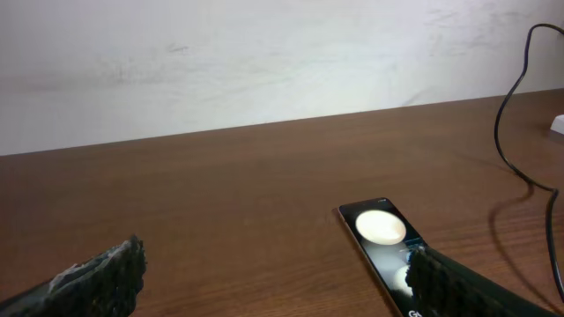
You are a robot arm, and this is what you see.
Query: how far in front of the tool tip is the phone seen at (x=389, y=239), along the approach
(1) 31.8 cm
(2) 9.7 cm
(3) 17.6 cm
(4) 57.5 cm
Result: 3
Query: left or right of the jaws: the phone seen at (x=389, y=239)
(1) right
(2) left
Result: 1
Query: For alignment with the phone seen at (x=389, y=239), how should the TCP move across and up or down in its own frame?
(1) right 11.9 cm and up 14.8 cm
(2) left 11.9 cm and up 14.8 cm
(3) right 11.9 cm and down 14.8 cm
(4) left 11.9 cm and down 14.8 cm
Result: 3
